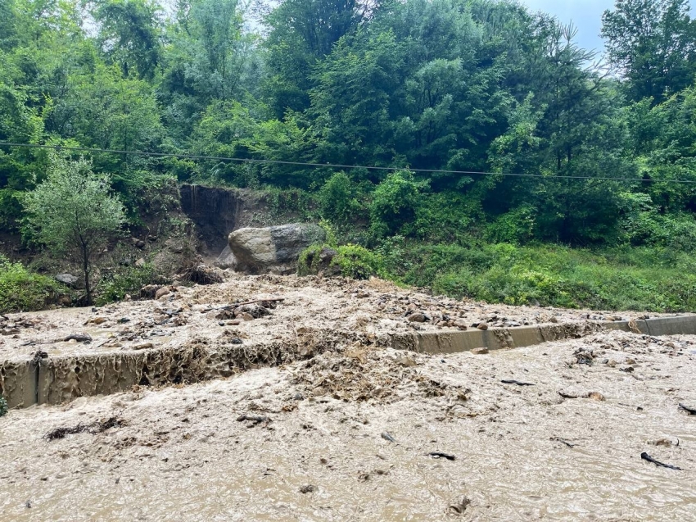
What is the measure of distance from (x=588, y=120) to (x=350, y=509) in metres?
18.9

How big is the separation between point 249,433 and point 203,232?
17400 mm

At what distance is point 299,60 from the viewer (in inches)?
898

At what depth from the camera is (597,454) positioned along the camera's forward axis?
3.08 meters

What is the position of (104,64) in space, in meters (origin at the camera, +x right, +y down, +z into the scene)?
(-13.78, -11.12, 24.05)

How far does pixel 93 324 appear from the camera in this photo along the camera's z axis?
25.5 feet

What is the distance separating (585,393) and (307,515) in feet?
11.5

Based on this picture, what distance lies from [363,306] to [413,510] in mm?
6050

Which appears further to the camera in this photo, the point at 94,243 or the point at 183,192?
the point at 183,192

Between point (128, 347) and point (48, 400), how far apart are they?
101 centimetres

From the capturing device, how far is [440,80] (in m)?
18.8

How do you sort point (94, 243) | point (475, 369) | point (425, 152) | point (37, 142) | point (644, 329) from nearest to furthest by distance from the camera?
point (475, 369) < point (644, 329) < point (94, 243) < point (37, 142) < point (425, 152)

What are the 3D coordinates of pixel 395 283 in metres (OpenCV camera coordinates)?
(1.48, 0.71, 13.18)

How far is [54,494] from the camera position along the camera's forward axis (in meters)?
2.78

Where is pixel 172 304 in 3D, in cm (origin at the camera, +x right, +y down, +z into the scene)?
(-387, 96, 938)

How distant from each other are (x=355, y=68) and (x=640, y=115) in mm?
14898

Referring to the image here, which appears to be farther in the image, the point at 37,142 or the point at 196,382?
the point at 37,142

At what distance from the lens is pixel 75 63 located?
68.6 feet

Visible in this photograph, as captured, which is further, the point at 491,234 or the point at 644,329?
the point at 491,234

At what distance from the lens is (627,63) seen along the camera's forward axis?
1022 inches

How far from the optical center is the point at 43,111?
1680 centimetres

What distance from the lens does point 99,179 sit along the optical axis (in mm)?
13328

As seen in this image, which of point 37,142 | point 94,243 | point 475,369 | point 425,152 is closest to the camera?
point 475,369
